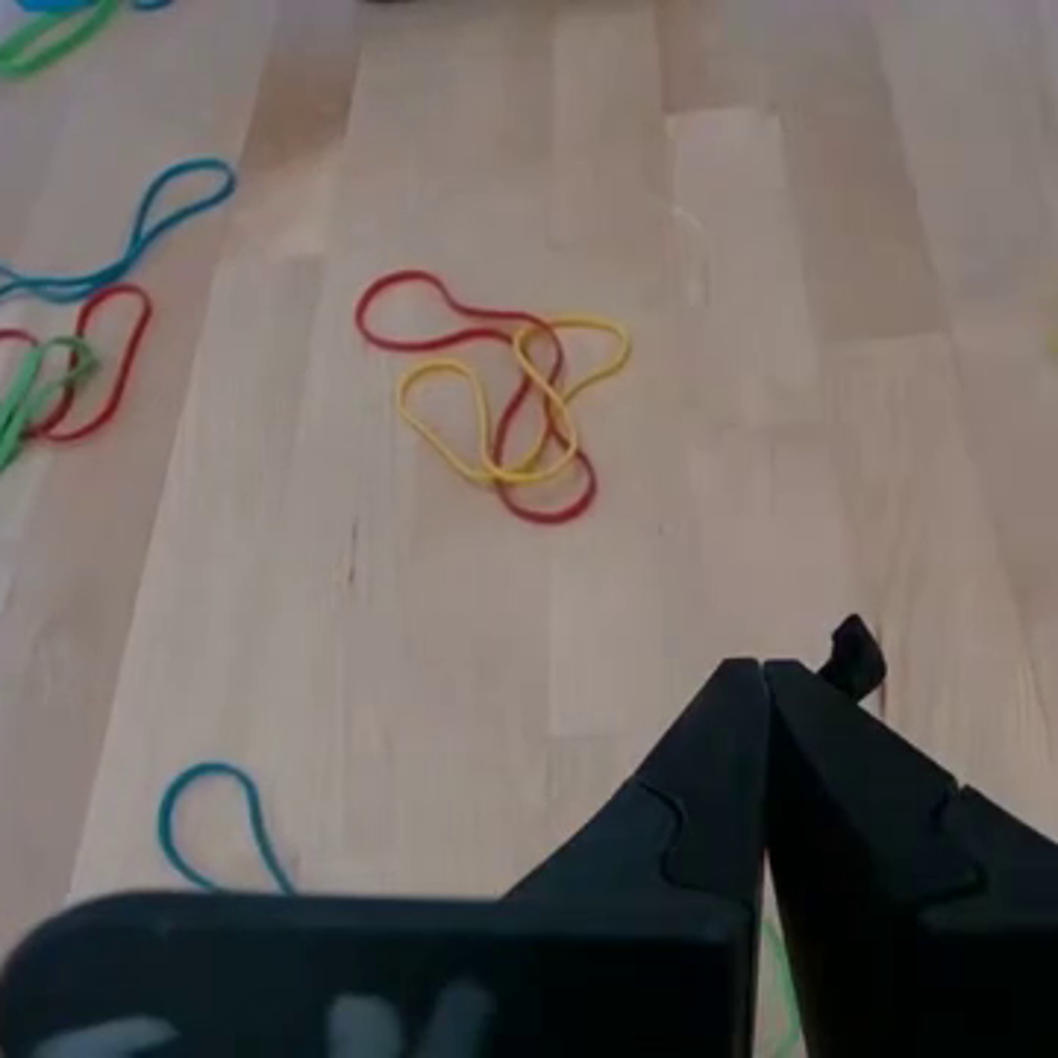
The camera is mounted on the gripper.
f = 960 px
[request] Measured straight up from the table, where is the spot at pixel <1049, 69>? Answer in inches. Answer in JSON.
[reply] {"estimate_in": 0.0}
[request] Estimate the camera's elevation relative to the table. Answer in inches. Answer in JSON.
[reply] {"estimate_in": 10.5}
